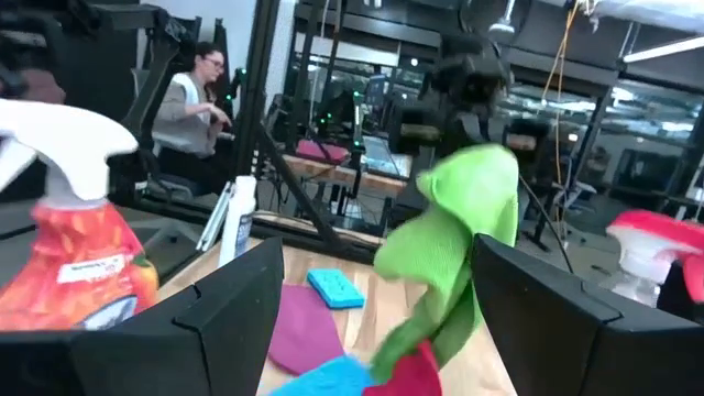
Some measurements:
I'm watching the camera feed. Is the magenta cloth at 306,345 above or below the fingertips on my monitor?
Below
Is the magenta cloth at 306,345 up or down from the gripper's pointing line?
Down
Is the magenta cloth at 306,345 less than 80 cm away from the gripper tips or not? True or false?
True
